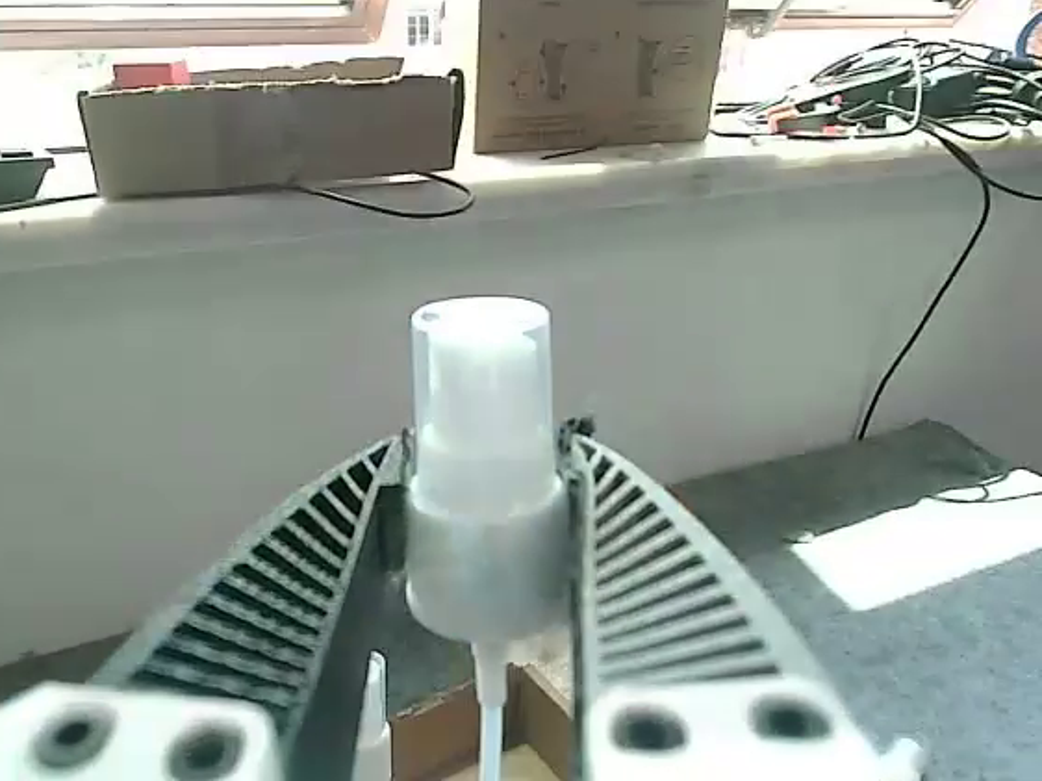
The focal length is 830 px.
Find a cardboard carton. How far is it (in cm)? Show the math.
Position in the image: (273, 121)
Edge pixels: (88, 149), (463, 113)
Span in pixels = √((463 − 88)² + (149 − 113)²) = 377 px
Physical span ≈ 18.3 cm
Distance from the camera = focal length × physical span / span in pixels = 830 × 18.3 / 377 = 40.3 cm
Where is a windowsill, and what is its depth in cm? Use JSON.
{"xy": [635, 167], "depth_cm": 51.7}
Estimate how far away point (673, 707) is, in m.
0.08
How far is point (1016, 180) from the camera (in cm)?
66.0
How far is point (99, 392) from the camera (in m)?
0.46
